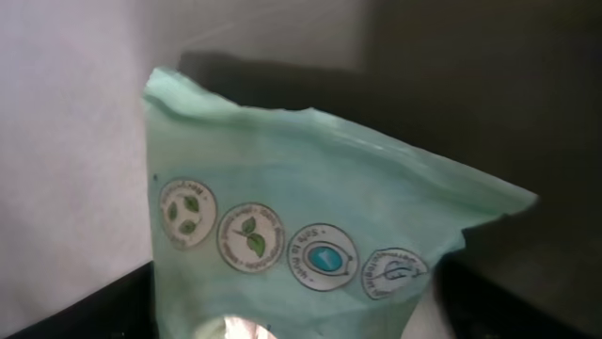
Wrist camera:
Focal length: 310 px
1. Please report the up or down distance, in the wrist camera image, between the gripper's pointing line and the packet. Use meters.
0.034 metres up
2. How far to the side of the end effector does the packet lie in meters?
0.003 metres to the right
